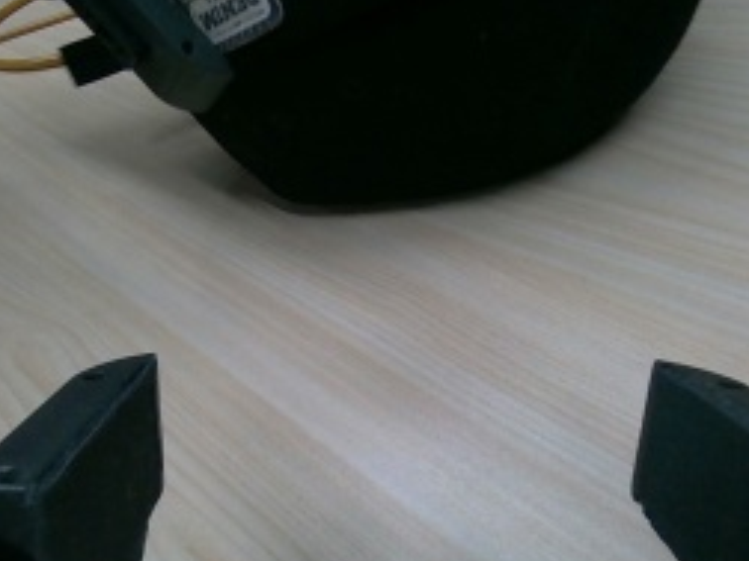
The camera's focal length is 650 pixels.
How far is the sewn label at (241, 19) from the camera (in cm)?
15.9
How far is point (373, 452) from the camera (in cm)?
15.8
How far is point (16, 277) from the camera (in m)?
0.238
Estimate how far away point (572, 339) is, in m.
0.168
